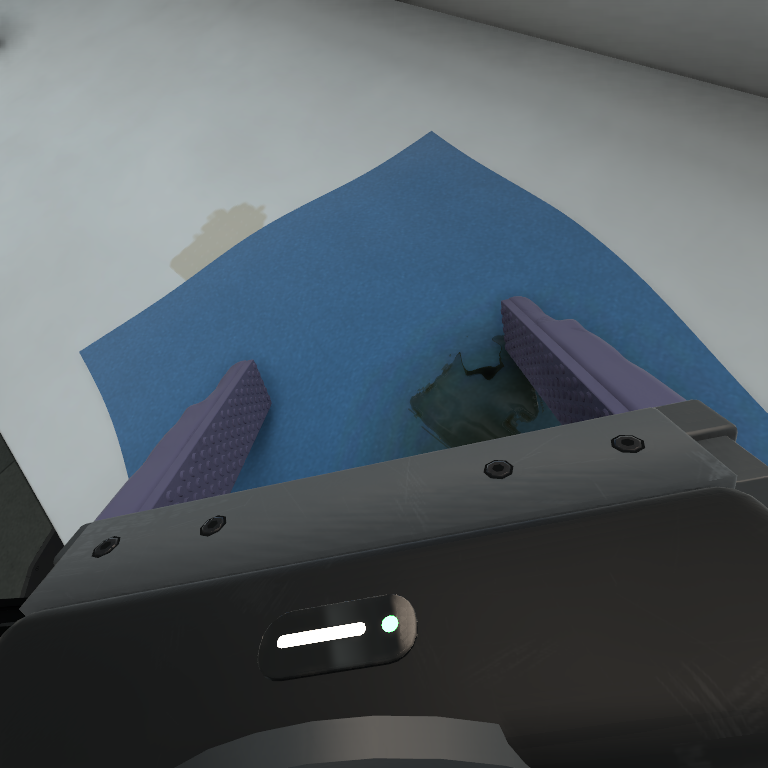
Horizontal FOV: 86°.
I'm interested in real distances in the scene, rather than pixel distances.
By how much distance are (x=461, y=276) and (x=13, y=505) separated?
161.4 centimetres

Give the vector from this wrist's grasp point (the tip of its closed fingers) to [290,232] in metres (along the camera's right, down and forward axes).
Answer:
(-0.053, -0.075, 0.055)

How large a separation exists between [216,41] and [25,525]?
1.439m

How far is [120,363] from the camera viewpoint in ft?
0.730

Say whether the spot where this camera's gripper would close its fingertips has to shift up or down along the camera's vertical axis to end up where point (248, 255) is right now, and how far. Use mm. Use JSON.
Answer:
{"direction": "up", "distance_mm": 61}

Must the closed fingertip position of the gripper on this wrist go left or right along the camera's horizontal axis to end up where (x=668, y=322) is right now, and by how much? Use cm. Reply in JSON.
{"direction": "right", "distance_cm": 12.4}

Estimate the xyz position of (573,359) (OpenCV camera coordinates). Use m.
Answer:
(0.053, -0.007, 0.116)

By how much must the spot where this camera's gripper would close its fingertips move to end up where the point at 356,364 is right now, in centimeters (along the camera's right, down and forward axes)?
(-1.1, 0.4, 1.1)

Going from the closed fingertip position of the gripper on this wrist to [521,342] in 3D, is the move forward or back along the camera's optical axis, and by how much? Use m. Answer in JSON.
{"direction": "back", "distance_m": 0.032}

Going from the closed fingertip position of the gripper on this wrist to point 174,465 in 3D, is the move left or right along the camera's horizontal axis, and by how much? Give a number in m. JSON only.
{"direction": "left", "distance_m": 0.058}

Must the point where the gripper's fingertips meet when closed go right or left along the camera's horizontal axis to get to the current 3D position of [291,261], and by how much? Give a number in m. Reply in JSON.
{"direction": "left", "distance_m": 0.050}

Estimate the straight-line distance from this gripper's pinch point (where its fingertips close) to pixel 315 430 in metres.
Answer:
0.045

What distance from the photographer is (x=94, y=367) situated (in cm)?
22.5

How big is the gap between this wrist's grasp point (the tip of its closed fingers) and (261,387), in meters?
0.056

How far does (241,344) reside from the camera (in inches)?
8.42

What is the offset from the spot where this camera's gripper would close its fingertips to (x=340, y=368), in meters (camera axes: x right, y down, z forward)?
(-0.019, 0.006, 0.012)

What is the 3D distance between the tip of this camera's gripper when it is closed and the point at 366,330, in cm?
2.4

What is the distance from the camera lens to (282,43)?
13.09 inches

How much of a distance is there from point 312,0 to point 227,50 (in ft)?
0.283

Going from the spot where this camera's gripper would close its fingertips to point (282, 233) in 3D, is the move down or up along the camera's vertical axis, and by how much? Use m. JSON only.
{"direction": "up", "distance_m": 0.075}
